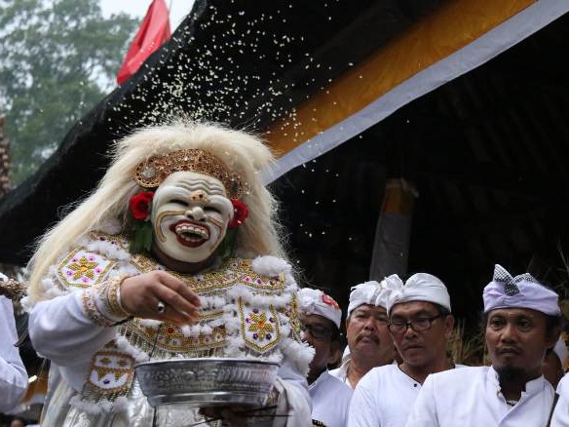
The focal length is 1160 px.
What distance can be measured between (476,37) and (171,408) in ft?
8.00

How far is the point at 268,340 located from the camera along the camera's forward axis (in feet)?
12.3

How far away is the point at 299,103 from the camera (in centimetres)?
704

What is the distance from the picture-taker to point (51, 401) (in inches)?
149

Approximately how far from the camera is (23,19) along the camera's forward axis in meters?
42.5

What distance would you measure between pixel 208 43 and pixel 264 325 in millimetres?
3092

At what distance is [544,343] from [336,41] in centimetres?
240

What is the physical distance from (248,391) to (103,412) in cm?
62

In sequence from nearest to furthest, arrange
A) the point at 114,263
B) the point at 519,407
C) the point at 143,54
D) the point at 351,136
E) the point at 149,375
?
the point at 149,375
the point at 114,263
the point at 519,407
the point at 351,136
the point at 143,54

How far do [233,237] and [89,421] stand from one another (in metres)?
0.84

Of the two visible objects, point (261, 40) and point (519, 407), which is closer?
point (519, 407)

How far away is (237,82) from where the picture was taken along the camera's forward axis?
713cm

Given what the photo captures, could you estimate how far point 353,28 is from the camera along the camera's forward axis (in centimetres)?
618

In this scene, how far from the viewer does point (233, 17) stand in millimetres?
6233

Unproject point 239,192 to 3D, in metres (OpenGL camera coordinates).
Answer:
(-0.16, 0.07, -4.12)

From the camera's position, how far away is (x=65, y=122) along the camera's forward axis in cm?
3524

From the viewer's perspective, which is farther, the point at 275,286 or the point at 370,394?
the point at 370,394

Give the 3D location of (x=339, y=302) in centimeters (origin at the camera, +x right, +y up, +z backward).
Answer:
(54, -88, -1149)

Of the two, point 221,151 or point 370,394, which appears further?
point 370,394

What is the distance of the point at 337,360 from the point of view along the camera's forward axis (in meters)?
6.06

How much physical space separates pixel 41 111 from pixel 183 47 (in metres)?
25.6

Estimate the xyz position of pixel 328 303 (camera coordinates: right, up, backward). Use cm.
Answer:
(22, -45, -578)

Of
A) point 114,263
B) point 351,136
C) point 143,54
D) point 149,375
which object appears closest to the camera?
point 149,375
